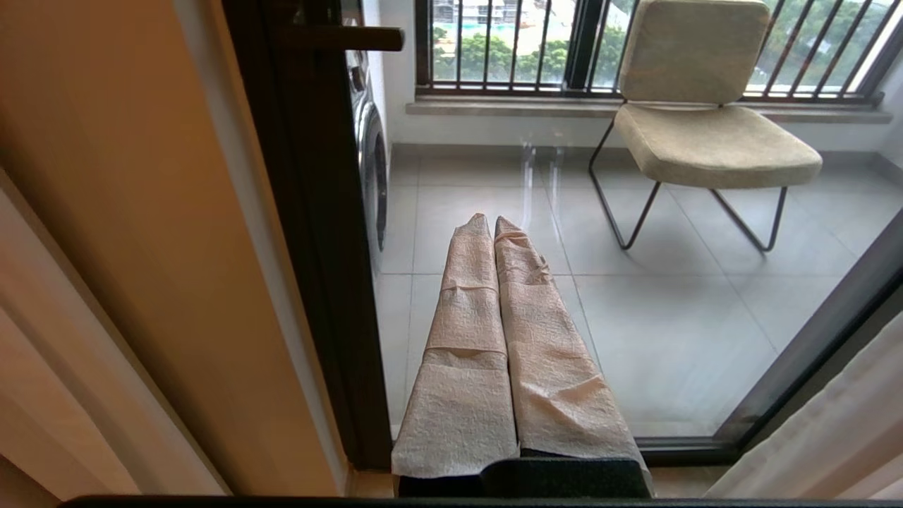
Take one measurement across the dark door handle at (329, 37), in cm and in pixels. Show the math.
Actual size ~ 11.5 cm
Edges: (276, 36), (405, 39)
Size in pixels = sqrt((405 - 276)**2 + (39 - 36)**2) = 129 px
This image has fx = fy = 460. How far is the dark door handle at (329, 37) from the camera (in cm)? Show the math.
Depth = focal length * actual size / size in pixels = 460 * 11.5 / 129 = 41.0 cm
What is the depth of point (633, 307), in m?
1.50
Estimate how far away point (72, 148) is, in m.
0.44
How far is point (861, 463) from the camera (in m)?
0.68
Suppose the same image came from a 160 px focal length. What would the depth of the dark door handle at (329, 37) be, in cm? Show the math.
Depth = focal length * actual size / size in pixels = 160 * 11.5 / 129 = 14.3 cm
